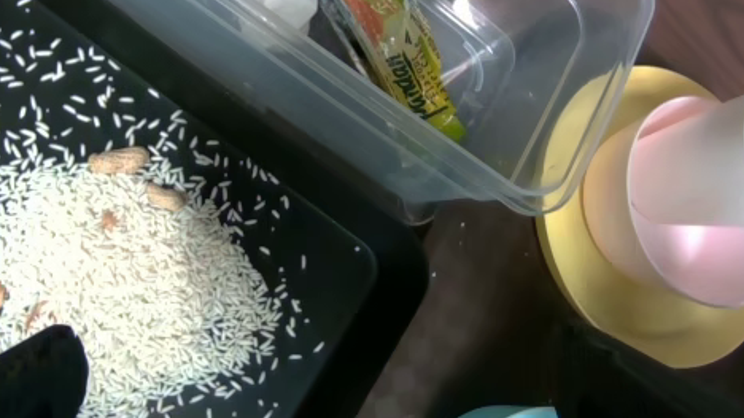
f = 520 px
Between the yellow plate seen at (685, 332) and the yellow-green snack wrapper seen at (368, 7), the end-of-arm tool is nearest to the yellow-green snack wrapper.
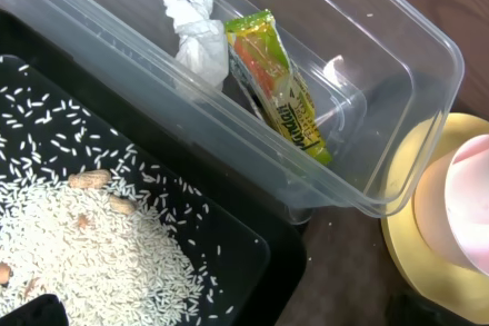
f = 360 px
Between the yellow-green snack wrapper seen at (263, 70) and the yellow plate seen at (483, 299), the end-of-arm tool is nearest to the yellow-green snack wrapper.
